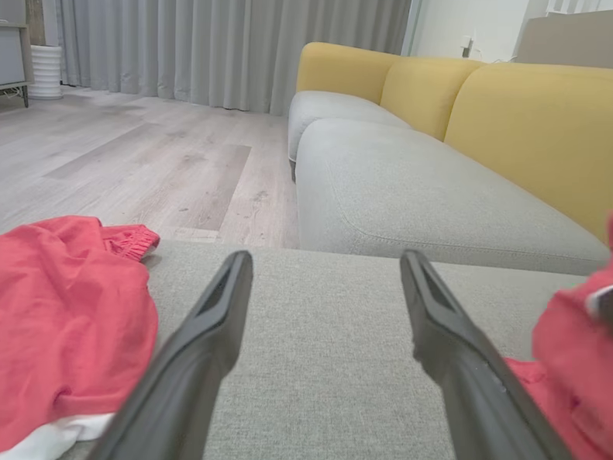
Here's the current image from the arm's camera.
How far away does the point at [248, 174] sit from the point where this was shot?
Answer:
approx. 1855 mm
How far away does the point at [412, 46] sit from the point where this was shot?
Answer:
approx. 3136 mm
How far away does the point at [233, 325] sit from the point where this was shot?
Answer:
approx. 84 mm
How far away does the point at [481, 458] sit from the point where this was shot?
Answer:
approx. 58 mm
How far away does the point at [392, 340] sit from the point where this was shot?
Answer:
approx. 296 mm
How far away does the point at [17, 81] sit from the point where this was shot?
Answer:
approx. 2320 mm
